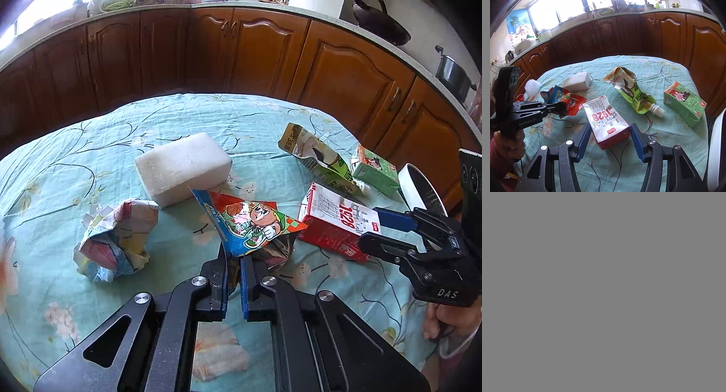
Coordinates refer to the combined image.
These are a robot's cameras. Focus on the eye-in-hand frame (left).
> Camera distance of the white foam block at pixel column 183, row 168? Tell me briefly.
Approximately 0.148 m.
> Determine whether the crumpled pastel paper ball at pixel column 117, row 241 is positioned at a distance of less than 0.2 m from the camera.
Yes
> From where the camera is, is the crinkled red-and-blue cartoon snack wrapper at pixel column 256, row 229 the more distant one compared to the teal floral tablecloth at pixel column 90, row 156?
No
